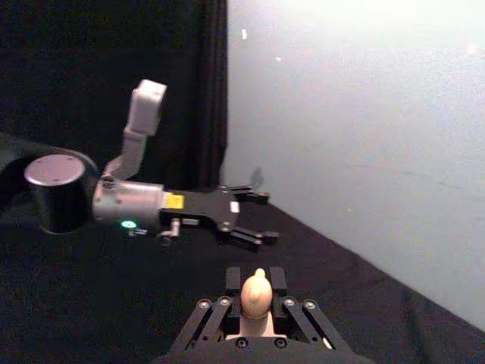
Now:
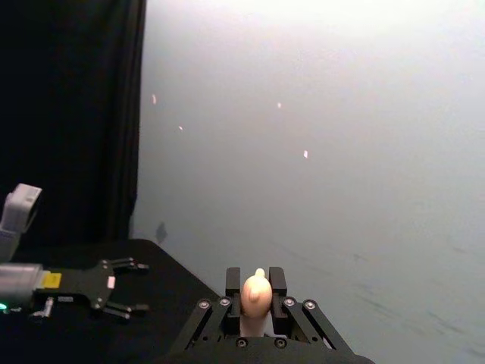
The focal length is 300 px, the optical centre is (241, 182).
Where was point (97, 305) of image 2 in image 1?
[225, 229]
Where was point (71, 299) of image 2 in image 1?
[196, 222]
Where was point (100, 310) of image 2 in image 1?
[228, 234]
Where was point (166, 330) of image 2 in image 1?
[283, 269]
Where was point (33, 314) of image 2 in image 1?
[161, 233]
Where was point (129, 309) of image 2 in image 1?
[258, 235]
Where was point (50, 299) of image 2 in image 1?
[175, 220]
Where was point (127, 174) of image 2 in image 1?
[217, 121]
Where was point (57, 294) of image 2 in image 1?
[182, 215]
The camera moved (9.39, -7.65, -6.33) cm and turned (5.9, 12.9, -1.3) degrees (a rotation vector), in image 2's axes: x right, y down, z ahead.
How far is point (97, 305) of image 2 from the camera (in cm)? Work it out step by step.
Same point in image 1: (225, 229)
Lens distortion: small
Without the rotation = (225, 229) rotated by (-5.9, -12.9, 1.3) degrees = (153, 263)
Disparity in x = 153 - 97 = 56 px
Pixels from centre = 153 - 241 = -88 px
Depth = (focal length · move right - pixels from centre · move ahead) / disparity = (300 · 9.39 - (-88) · (-6.33)) / 56 = (2817 - 557.04) / 56 = 2259.96 / 56 = 40.4 cm
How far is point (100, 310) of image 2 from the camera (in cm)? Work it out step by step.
Same point in image 1: (228, 234)
Lens distortion: small
Without the rotation = (228, 234) rotated by (-5.9, -12.9, 1.3) degrees = (156, 268)
Disparity in x = 156 - 100 = 56 px
Pixels from centre = 156 - 241 = -85 px
Depth = (focal length · move right - pixels from centre · move ahead) / disparity = (300 · 9.39 - (-85) · (-6.33)) / 56 = (2817 - 538.05) / 56 = 2278.95 / 56 = 40.7 cm
